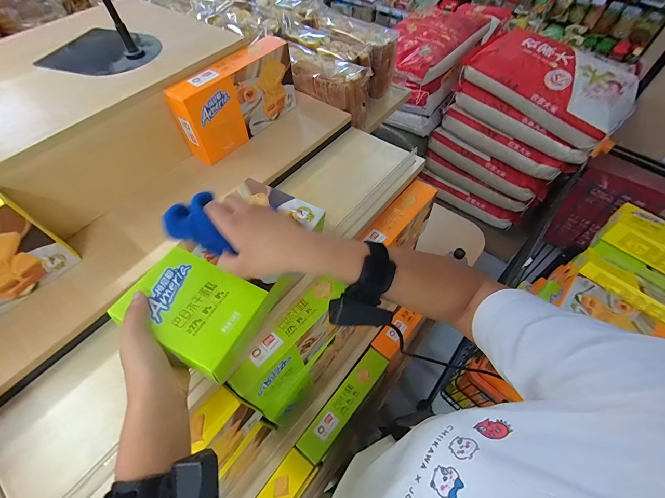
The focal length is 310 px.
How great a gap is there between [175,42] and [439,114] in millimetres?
1401

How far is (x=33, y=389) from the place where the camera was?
41.4 cm

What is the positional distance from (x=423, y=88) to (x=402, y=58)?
18.0 cm

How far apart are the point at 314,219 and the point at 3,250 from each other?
0.419 metres

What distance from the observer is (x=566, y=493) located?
0.170 metres

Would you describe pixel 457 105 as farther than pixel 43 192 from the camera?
Yes

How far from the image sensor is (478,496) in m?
0.200

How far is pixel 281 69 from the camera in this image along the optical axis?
651 mm

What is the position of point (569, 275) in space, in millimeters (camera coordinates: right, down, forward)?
(565, 63, 733)

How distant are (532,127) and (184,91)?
1418 mm

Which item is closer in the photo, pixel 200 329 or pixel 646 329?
pixel 200 329

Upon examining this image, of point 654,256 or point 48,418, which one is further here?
point 654,256

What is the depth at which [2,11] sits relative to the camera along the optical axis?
0.752m

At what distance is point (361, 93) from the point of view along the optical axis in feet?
2.404

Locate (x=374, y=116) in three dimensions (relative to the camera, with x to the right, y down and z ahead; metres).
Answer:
(0.123, -0.389, 0.902)

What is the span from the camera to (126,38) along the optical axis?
1.805ft

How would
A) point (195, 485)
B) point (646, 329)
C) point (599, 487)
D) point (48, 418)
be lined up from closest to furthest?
point (599, 487) → point (195, 485) → point (48, 418) → point (646, 329)

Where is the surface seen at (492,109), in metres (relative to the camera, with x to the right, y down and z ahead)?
(0.748, -0.651, 1.436)

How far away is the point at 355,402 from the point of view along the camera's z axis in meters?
0.689

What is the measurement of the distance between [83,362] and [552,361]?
1.811 feet

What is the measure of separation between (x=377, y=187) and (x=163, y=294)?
41.7 centimetres

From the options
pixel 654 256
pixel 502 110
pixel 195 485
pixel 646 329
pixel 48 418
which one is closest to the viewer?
pixel 195 485

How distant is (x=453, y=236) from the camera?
1246mm
